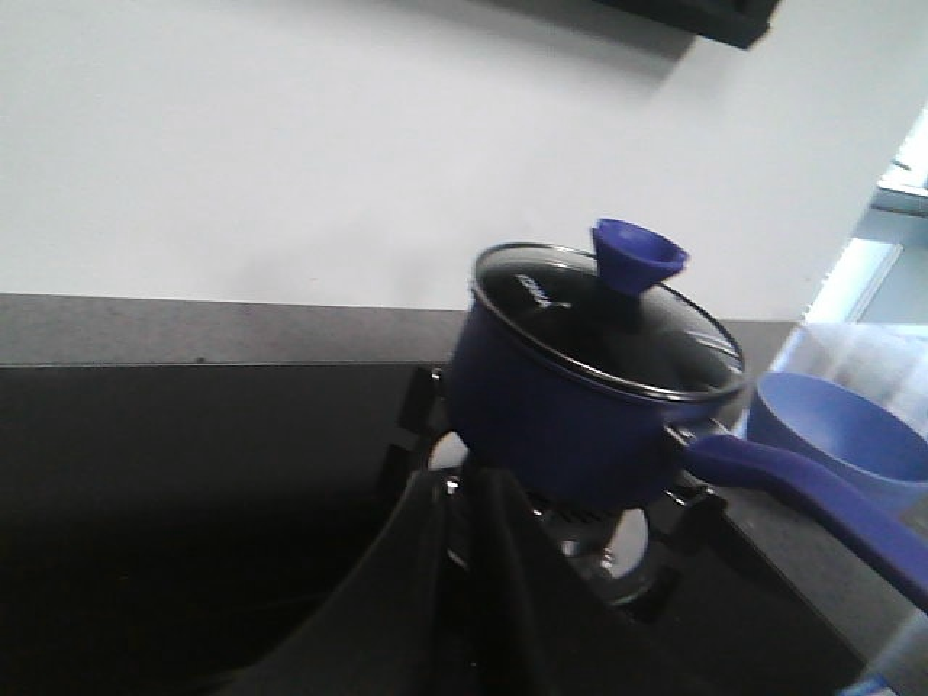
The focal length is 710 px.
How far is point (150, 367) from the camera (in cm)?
48.8
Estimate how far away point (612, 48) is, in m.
0.629
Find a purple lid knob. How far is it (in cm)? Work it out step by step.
Location: (635, 257)
Edges: (593, 241), (667, 278)
Apparent span = sqrt((667 - 593)^2 + (278 - 241)^2) = 83 px
Physical span ≈ 4.4 cm
Depth = focal length * physical span / apparent span = 710 * 4.4 / 83 = 37.6 cm
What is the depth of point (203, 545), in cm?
37.5
